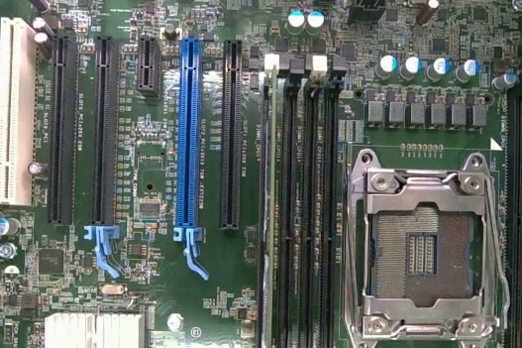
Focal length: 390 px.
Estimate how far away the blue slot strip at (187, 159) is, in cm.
18.6
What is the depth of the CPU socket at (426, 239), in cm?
19.5
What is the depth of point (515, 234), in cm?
19.4
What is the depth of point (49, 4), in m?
0.19
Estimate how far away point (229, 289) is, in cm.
19.4
